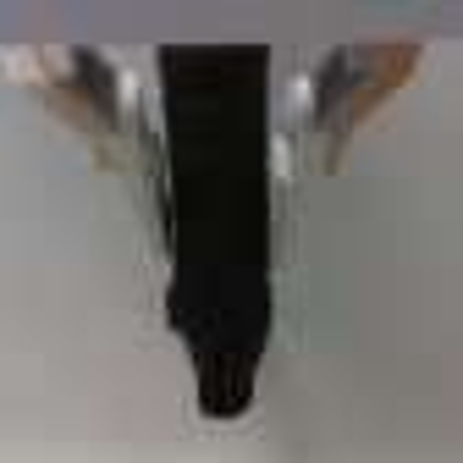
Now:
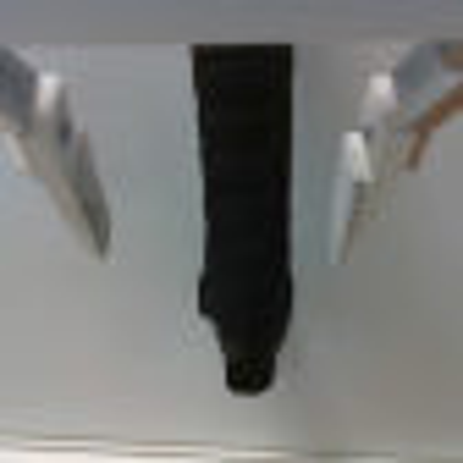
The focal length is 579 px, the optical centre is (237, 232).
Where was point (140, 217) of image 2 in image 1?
out of view
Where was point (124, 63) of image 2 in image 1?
out of view
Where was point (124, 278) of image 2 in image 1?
out of view
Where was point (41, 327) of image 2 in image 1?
out of view
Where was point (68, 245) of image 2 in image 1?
out of view
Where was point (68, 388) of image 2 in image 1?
out of view
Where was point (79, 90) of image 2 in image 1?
out of view
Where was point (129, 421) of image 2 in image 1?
out of view
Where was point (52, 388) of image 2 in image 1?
out of view
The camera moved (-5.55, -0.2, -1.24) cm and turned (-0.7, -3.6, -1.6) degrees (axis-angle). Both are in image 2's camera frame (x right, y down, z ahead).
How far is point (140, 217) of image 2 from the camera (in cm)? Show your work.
Match in image 1: out of view, so can't triangulate
Estimated depth ~ 26.1 cm
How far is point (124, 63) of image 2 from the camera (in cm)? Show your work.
Match in image 1: out of view, so can't triangulate
Estimated depth ~ 22.6 cm
